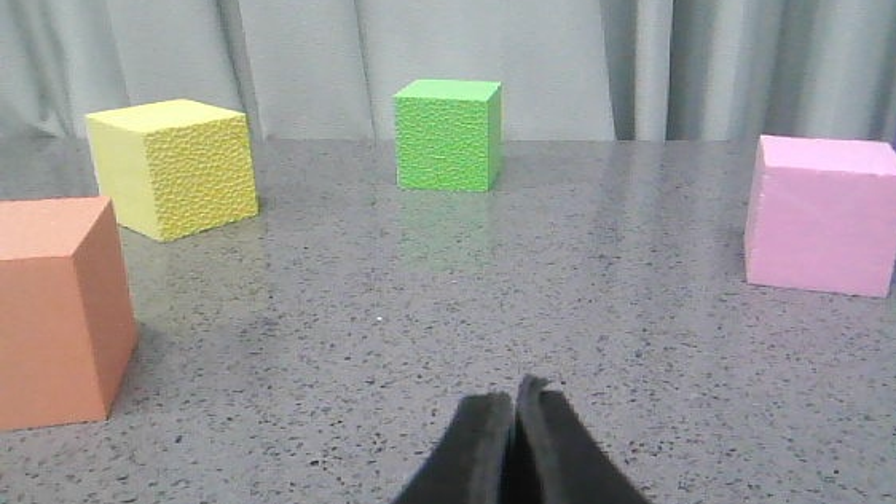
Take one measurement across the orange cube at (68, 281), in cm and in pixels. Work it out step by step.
True span ≈ 8.1 cm
Edge pixels: (68, 198), (68, 421)
Span in the image = 421 - 198 = 223 px
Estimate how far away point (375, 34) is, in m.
0.607
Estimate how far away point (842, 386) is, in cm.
29.3
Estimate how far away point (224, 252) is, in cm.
40.5
